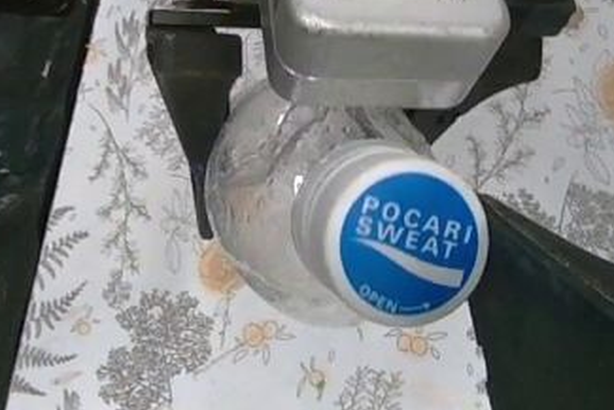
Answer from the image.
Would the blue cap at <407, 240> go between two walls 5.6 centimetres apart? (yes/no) yes
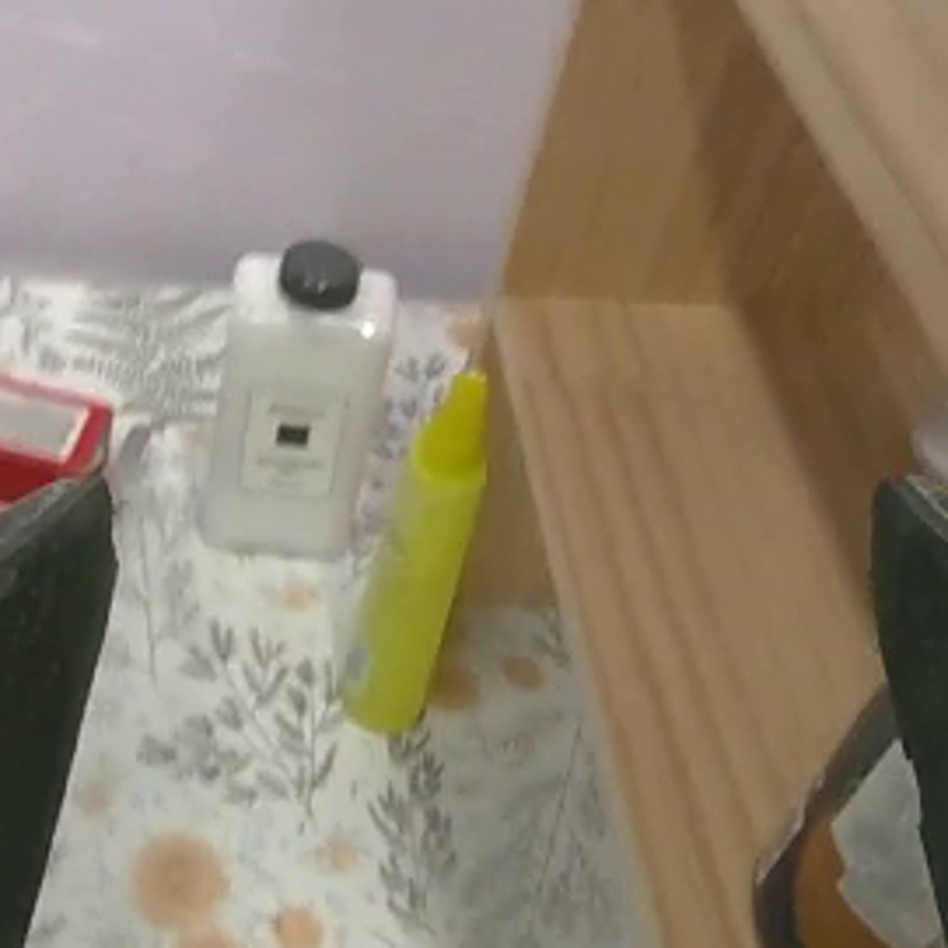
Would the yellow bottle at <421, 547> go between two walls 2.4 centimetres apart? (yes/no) no
